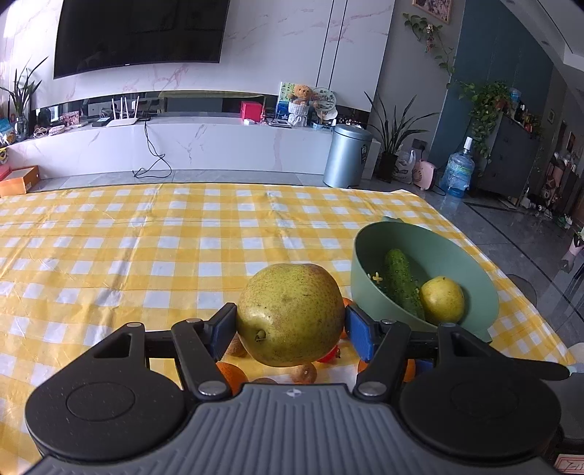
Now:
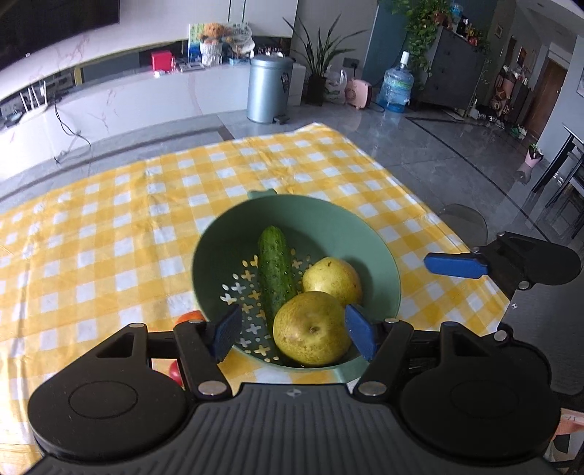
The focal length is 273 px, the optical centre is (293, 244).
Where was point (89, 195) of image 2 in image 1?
[209, 196]
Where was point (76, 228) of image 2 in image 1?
[197, 217]
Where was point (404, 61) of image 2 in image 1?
[467, 146]
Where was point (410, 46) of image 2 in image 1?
[473, 132]
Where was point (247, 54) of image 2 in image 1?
[330, 121]
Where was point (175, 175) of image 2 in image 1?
[295, 202]
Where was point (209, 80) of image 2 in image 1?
[294, 139]
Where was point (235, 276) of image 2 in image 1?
hidden
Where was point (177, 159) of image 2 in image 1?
[294, 190]
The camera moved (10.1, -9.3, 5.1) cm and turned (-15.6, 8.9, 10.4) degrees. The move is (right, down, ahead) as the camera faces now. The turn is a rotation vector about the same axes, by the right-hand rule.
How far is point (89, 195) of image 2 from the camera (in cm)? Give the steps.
Same point in image 1: (209, 196)
Lens distortion: too large to triangulate
Depth ≈ 37.2 cm
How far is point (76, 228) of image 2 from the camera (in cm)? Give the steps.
Same point in image 1: (197, 217)
Lens distortion: too large to triangulate
Depth ≈ 32.2 cm
